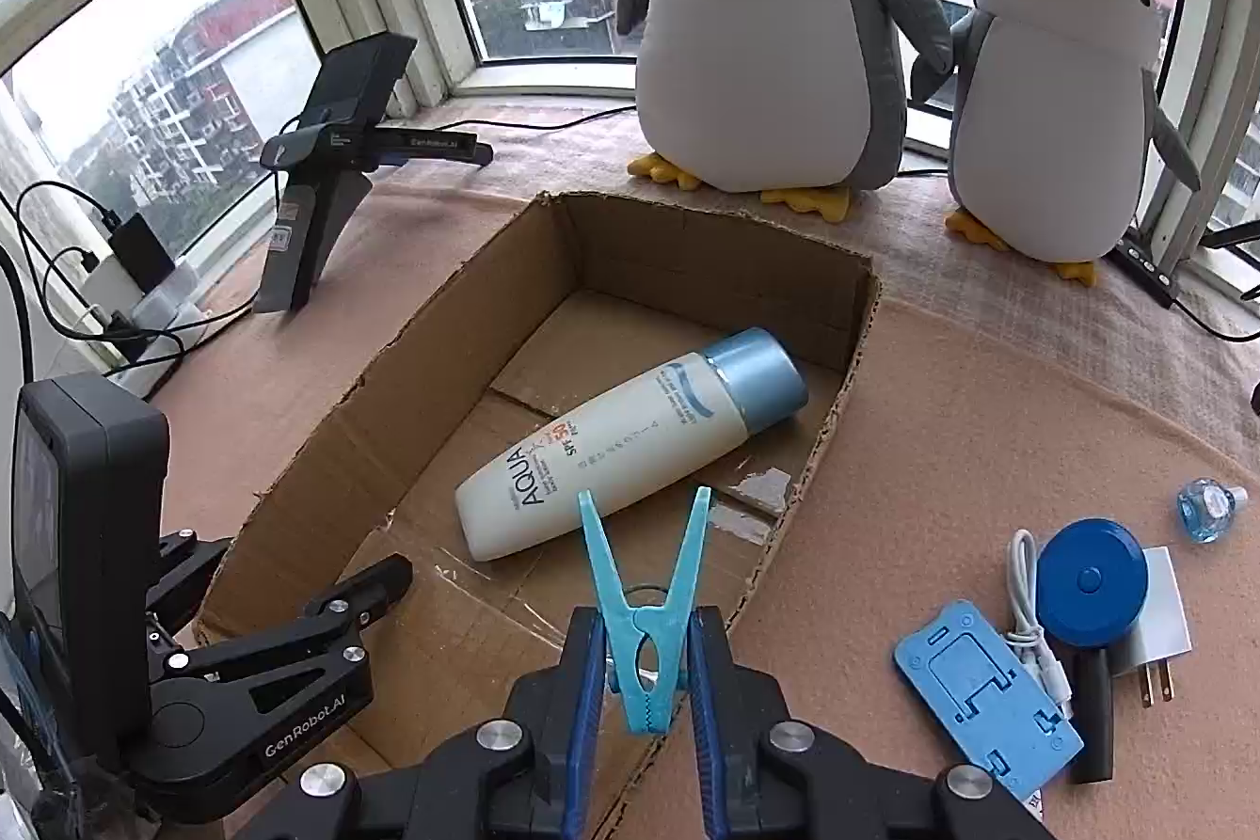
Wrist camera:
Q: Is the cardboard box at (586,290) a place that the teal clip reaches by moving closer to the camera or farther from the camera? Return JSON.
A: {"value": "farther"}
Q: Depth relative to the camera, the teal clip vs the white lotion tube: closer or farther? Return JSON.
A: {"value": "closer"}
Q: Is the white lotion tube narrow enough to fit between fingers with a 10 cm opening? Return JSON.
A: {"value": true}
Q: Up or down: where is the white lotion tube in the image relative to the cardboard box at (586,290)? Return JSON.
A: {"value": "down"}
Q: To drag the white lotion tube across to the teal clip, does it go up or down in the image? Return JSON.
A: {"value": "down"}
